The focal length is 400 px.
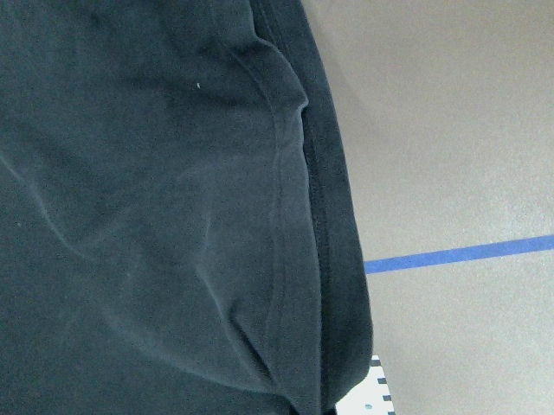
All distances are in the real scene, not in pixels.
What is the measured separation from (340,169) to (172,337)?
15.3 centimetres

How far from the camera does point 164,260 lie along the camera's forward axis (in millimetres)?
261

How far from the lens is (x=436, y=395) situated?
12.13 inches

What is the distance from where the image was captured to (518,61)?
199 millimetres

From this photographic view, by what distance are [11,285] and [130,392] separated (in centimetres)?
11.8

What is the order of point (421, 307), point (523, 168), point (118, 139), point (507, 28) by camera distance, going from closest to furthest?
point (507, 28), point (523, 168), point (118, 139), point (421, 307)

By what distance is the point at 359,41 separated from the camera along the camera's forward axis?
209mm

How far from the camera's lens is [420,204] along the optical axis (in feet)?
0.798

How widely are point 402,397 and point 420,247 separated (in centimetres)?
13.9

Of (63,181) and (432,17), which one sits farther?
(63,181)

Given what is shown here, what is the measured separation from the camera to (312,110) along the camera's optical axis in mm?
230

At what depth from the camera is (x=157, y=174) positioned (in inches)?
9.96

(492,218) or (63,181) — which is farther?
(63,181)

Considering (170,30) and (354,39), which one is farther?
(170,30)

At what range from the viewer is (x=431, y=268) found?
26.2 centimetres

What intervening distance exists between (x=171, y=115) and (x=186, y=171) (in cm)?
3.5

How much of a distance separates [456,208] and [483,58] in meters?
0.085

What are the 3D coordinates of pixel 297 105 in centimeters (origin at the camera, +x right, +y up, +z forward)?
(1.1, 5.7, 22.6)

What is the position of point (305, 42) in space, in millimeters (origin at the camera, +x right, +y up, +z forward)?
(15, 88, 216)

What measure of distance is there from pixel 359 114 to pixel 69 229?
0.672ft

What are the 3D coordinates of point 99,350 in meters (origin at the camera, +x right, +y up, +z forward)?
(-0.130, -0.106, 0.292)

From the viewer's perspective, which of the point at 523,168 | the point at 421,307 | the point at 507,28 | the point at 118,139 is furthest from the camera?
the point at 421,307

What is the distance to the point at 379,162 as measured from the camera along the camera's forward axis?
9.29 inches
